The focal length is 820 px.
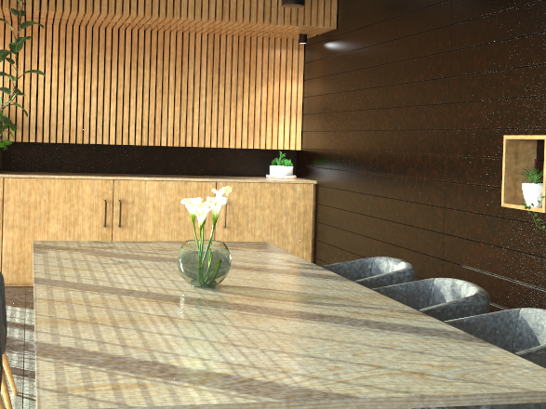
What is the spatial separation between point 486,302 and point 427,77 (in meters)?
3.20

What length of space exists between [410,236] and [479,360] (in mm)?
4542

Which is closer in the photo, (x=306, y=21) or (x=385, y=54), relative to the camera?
(x=385, y=54)

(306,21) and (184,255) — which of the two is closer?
(184,255)

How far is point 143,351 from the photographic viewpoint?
3.07 metres

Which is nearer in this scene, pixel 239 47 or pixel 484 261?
pixel 484 261

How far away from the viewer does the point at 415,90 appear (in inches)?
300

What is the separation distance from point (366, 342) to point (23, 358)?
377 cm

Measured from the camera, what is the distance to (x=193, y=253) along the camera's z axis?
436cm

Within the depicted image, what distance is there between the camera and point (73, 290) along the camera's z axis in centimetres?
421

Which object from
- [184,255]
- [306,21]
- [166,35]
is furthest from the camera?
[166,35]

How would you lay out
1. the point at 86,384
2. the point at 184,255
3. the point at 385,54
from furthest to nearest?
the point at 385,54 → the point at 184,255 → the point at 86,384

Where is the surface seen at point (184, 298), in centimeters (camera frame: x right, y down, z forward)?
(-44, 47, 412)

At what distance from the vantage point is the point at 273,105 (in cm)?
1058

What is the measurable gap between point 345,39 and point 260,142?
1922mm

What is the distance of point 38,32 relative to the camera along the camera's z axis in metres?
9.82

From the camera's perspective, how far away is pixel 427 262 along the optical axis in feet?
24.3

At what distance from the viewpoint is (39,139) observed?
31.9 feet

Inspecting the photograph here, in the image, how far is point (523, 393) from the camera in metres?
2.81

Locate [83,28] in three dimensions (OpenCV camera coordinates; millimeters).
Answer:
(-2300, -2137, 9774)

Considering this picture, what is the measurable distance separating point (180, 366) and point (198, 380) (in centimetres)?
17

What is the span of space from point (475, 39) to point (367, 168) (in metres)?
2.33

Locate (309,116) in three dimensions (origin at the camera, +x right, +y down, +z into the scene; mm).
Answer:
(455, -1110, 10415)
